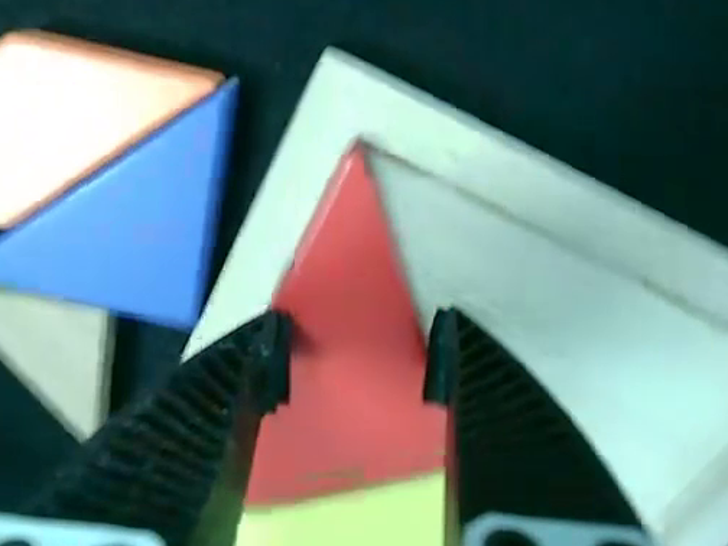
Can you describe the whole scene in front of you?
A pale tray with raised edges sits on a dark surface, and a red piece is between my two black gripper fingers at its corner, with a yellow-green piece just below it. To the left, outside the tray, there are a peach-orange piece, a blue triangle and a pale beige piece. The picture is somewhat blurry.
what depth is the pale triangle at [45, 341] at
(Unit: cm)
The pale triangle at [45, 341] sits 13.1 centimeters from the camera.
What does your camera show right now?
My gripper's dark fingers are around a red piece at the corner of a pale tray, with other colored flat pieces nearby on a dark surface.
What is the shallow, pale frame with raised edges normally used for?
It is normally used to hold flat pieces together inside its raised edges.
